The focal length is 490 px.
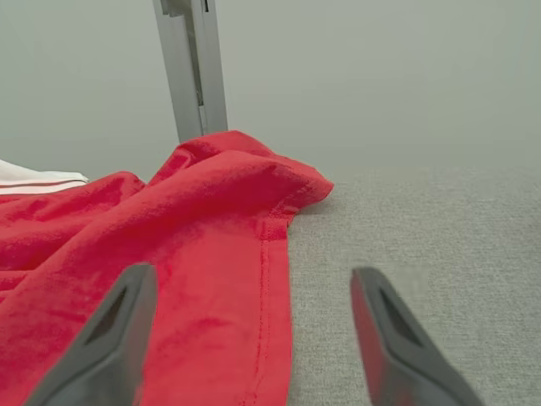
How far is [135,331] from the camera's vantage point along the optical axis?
3.53 inches

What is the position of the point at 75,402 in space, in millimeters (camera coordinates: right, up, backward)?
(-29, -30, -71)

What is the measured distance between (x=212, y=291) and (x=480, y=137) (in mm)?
589

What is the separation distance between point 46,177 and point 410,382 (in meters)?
0.403

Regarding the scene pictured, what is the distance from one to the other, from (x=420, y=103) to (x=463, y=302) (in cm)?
49.4

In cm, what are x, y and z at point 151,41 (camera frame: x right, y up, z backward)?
(-16.2, 21.9, -68.6)

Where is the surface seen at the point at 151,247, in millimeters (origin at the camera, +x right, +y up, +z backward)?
(-69, -27, -286)

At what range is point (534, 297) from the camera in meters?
0.273

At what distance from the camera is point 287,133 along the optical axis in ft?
2.433

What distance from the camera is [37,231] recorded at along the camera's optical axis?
29.9 cm

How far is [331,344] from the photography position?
0.812 feet

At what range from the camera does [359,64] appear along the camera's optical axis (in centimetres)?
69.3

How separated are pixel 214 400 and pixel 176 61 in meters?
0.583

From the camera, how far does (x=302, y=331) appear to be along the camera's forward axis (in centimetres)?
25.7

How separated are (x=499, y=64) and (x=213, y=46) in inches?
14.98

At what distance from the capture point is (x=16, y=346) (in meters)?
0.229

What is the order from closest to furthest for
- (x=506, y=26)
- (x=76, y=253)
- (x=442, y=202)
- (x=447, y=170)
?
(x=76, y=253) → (x=442, y=202) → (x=447, y=170) → (x=506, y=26)

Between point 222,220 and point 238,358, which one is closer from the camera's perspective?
point 238,358

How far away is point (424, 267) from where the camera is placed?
29.8 centimetres

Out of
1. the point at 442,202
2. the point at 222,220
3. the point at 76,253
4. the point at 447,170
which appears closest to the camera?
the point at 76,253

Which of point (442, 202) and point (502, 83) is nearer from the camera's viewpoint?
point (442, 202)

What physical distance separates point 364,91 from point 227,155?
0.420 meters

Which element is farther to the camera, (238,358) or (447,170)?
(447,170)
